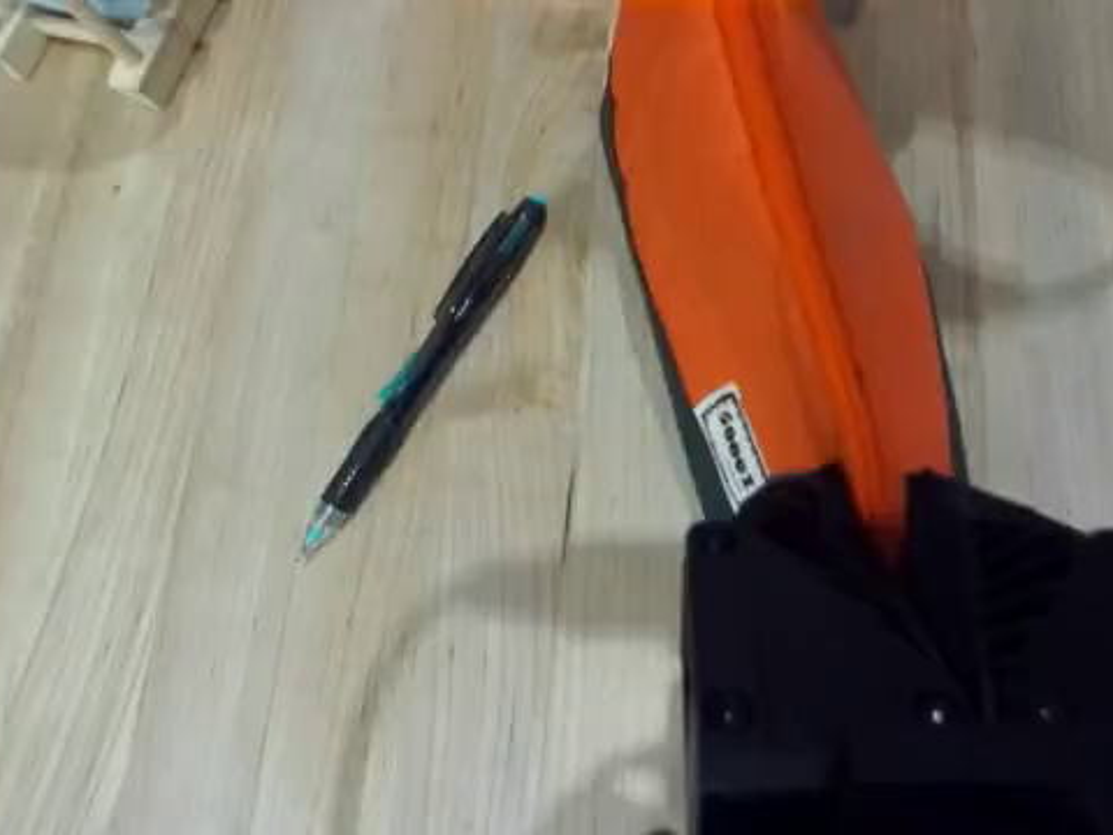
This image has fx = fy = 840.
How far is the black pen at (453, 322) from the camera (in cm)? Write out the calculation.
Actual size ≈ 14.7 cm
Opposite edges: (302, 547), (538, 197)
Size in the image = √((538 - 302)² + (547 - 197)²) = 422 px
Distance from the camera = focal length · actual size / size in the image = 840 · 14.7 / 422 = 29.3 cm
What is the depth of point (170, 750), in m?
0.27
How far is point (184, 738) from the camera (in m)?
0.27
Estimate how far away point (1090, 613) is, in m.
0.13
